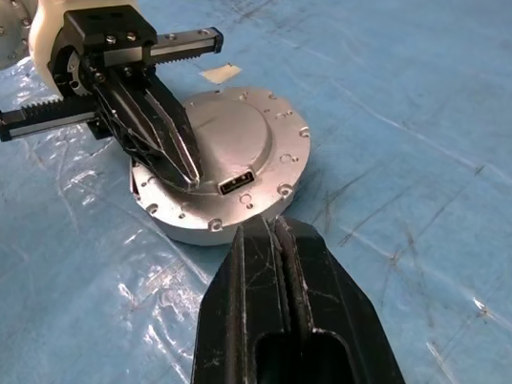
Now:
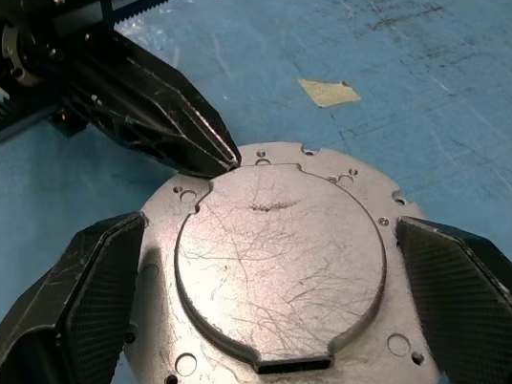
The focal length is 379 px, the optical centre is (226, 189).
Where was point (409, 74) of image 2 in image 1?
[269, 44]
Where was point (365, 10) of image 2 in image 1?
[230, 12]
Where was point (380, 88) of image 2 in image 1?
[253, 59]
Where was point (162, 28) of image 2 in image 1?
hidden
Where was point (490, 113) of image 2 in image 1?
[322, 49]
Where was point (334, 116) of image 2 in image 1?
[228, 86]
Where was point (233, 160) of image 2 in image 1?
moved
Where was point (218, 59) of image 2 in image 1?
hidden
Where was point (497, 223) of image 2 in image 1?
[337, 109]
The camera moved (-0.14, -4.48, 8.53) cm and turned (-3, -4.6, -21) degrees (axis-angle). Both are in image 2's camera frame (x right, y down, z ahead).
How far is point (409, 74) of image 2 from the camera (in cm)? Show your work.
In image 1: (269, 44)
Lens distortion: small
Without the rotation = (269, 44) rotated by (3, 4.6, 21) degrees = (356, 50)
Parallax in x = 356 - 409 = -53 px
Pixels from centre = 356 - 226 = 130 px
Depth = (focal length * move right - pixels from centre * move ahead) / parallax = (379 * (-0.14) - 130 * 8.53) / (-53) = (-53.06 - 1108.9) / (-53) = -1161.96 / (-53) = 21.9 cm
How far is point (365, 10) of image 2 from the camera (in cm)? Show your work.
In image 1: (230, 12)
Lens distortion: small
Without the rotation = (230, 12) rotated by (3, 4.6, 21) degrees = (330, 5)
Parallax in x = 330 - 365 = -35 px
Pixels from centre = 330 - 226 = 104 px
Depth = (focal length * move right - pixels from centre * move ahead) / parallax = (379 * (-0.14) - 104 * 8.53) / (-35) = (-53.06 - 887.12) / (-35) = -940.18 / (-35) = 26.9 cm
